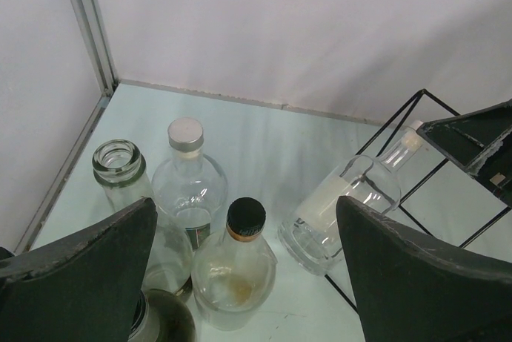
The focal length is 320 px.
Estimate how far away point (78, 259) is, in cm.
8.2
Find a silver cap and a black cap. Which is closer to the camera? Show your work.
Silver cap: at (186, 127), depth ≈ 30.1 cm
Black cap: at (247, 211), depth ≈ 23.4 cm
Comparison: 23.4 < 30.1
Closer: black cap
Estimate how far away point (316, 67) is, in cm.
60.5
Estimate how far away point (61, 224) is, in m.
0.471
